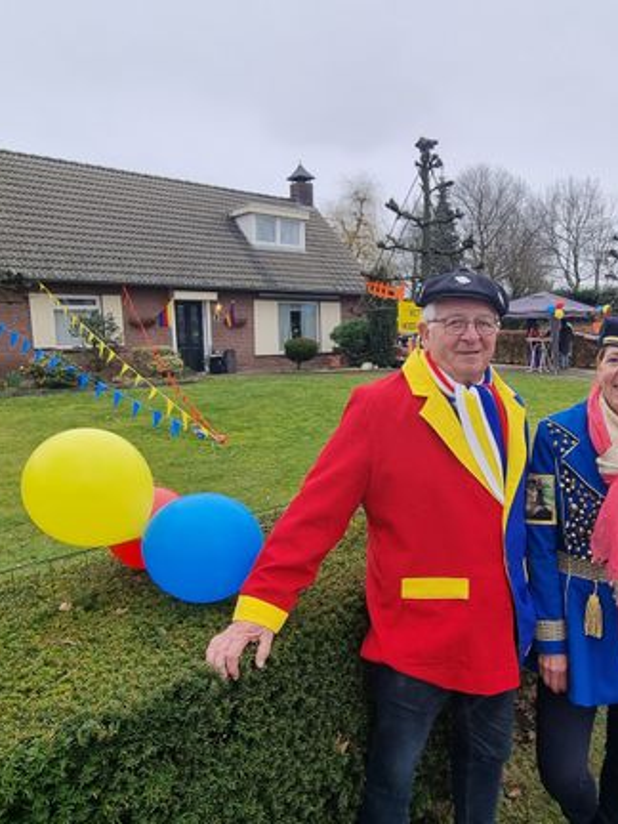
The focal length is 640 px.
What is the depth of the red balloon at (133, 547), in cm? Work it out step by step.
Edge pixels: (161, 486), (123, 565)
True size ≈ 32.9 cm
Size in pixels = sqrt((161 - 123)^2 + (565 - 486)^2) = 88 px
Distance from the camera = focal length * true size / size in pixels = 640 * 32.9 / 88 = 239.3 cm
